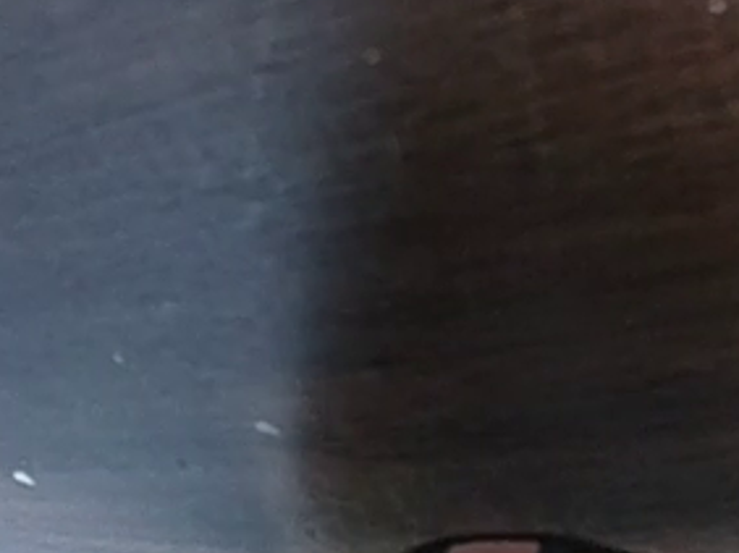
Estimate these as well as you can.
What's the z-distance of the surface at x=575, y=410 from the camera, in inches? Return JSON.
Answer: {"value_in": 2.9}
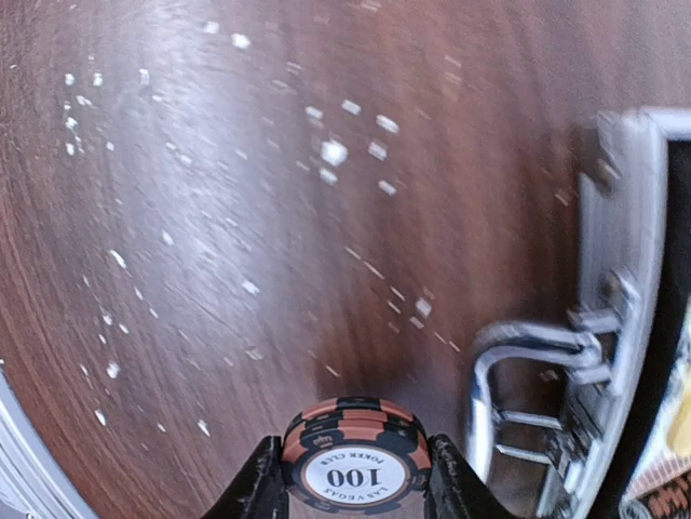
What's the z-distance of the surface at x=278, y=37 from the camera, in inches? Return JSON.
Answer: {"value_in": 3.2}
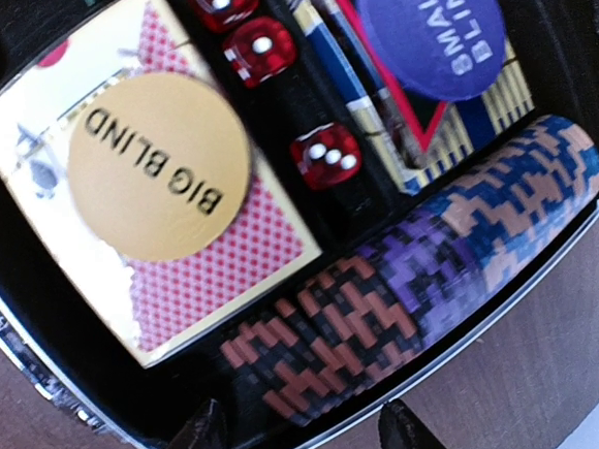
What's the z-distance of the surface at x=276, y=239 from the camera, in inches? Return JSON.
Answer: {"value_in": 3.7}
